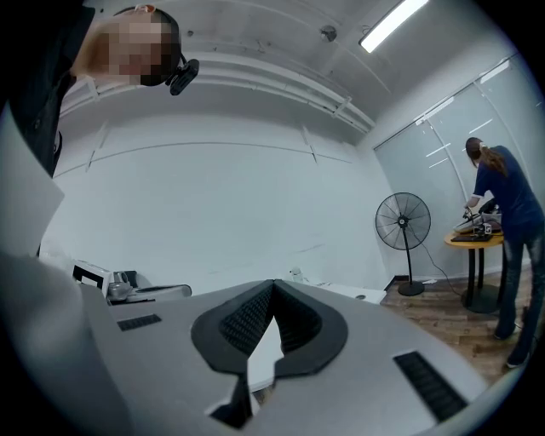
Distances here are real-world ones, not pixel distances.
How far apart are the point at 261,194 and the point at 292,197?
1.029 ft

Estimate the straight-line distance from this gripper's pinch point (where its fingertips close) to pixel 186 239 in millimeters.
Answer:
908

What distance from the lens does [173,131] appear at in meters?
0.92

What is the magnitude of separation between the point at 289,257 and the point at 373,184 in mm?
2190

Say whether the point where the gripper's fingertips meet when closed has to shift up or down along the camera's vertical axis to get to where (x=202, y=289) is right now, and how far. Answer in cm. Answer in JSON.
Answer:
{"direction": "down", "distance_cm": 44.1}

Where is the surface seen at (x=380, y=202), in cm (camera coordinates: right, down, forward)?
(193.0, -27.1, 191.4)

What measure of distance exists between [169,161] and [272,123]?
4.232ft

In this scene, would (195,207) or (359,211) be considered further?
(359,211)

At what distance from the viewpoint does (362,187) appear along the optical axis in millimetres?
1824

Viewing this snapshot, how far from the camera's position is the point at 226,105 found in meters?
1.26

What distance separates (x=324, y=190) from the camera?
4.649ft

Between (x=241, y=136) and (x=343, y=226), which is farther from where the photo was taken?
(x=343, y=226)

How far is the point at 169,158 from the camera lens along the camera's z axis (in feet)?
2.79

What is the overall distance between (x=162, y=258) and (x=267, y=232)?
0.80 m

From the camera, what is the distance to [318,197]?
1.34m

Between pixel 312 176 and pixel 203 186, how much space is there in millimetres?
1132

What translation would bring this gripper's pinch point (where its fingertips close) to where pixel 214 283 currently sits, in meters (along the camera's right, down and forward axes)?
(-0.397, 0.406, 0.675)

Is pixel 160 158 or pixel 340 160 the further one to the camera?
pixel 340 160

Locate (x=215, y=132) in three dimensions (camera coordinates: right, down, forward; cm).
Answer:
(-57.3, -85.4, 109.2)

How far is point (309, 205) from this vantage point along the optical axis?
1268 millimetres

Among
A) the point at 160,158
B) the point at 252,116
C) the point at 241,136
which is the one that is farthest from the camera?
the point at 252,116

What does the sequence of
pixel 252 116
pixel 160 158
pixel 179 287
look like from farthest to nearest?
pixel 252 116 → pixel 160 158 → pixel 179 287

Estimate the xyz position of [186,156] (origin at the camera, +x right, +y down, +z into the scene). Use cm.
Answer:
(-73.1, -52.0, 91.4)

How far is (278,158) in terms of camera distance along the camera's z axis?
1.28 m

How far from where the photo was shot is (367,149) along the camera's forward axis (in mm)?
1983

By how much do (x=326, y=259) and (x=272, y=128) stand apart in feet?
5.41

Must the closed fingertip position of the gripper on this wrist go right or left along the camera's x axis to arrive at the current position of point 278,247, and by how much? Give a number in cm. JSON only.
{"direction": "right", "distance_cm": 5.5}
